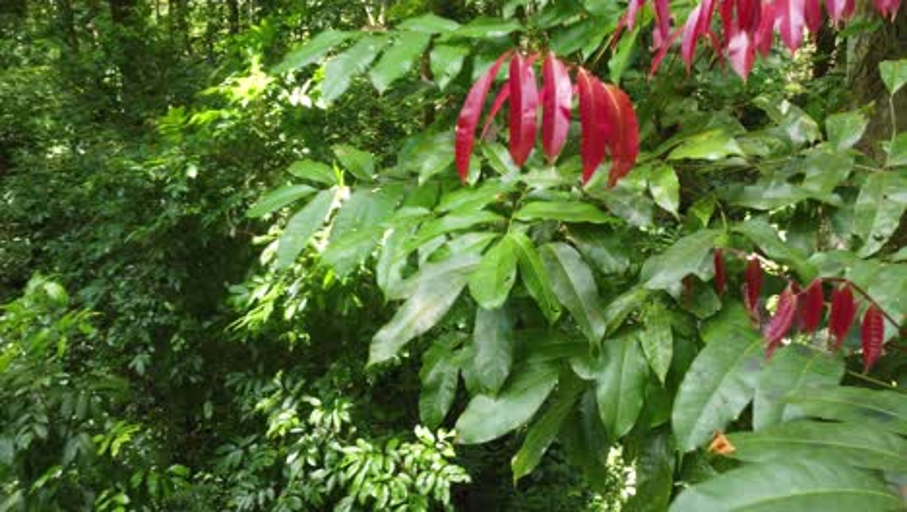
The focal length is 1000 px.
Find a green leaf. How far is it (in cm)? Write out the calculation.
Pixel: (718, 379)
Endpoints: (685, 450), (745, 311)
Span in pixels = sqrt((745 - 685)**2 + (450 - 311)**2) = 151 px
Real span ~ 14.5 cm
Depth = focal length * real span / span in pixels = 1000 * 14.5 / 151 = 96.0 cm
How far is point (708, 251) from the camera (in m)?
1.032
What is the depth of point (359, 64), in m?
1.199
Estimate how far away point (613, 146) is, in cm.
91.2
